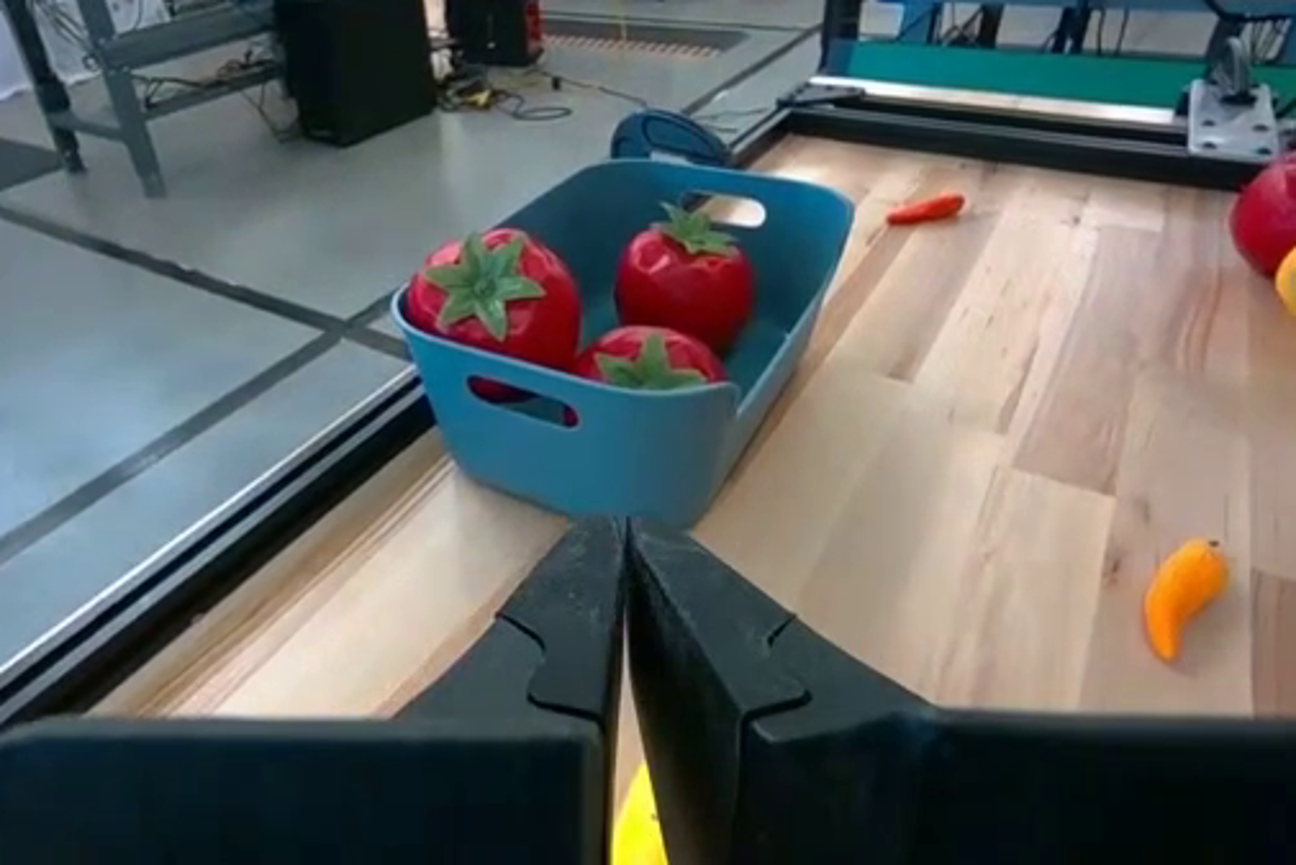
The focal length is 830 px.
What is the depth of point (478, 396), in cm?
31.6
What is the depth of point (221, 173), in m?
3.48
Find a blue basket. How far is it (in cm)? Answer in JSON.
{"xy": [640, 463], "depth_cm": 28.6}
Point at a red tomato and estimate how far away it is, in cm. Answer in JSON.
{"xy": [686, 273], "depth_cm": 38.8}
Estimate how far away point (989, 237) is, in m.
0.53
